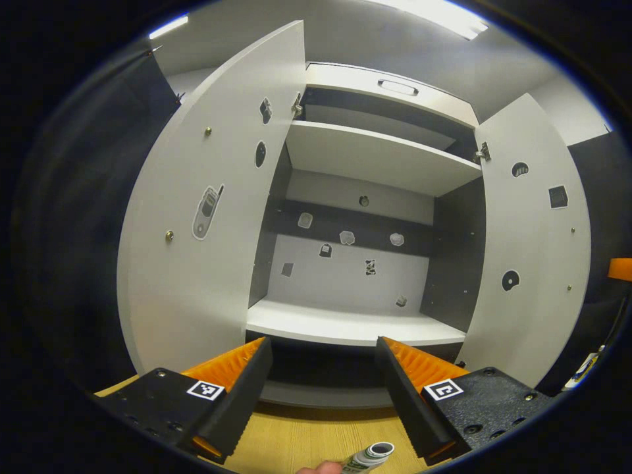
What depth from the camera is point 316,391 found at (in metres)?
0.37

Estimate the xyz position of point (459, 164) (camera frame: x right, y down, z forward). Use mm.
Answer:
(339, -201, 391)

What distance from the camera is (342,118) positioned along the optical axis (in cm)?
54.4

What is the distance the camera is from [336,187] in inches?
24.74

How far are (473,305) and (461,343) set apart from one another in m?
0.10

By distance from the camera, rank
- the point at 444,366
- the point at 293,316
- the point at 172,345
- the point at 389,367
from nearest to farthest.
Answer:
the point at 444,366 < the point at 389,367 < the point at 172,345 < the point at 293,316

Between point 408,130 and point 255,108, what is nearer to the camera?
point 255,108

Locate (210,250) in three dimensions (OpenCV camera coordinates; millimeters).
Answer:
(-110, 15, 199)

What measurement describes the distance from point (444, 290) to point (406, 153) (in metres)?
0.42

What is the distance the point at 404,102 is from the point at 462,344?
0.69m

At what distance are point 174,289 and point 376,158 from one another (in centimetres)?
51.4

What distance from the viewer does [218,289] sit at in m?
0.23

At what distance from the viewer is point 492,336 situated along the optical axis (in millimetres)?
248

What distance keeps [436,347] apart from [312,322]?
0.999 ft

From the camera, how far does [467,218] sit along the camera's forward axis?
1.458 ft

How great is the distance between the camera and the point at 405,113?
0.45 m

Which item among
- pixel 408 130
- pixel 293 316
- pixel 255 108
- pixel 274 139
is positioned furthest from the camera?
pixel 408 130

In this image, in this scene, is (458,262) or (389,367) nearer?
(389,367)

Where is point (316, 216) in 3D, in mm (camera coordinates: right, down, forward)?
(1, -69, 616)

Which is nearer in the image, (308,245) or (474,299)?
(474,299)

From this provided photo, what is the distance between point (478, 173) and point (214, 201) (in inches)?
22.31

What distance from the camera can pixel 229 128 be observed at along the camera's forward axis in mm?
175

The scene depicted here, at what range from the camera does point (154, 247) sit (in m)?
0.11
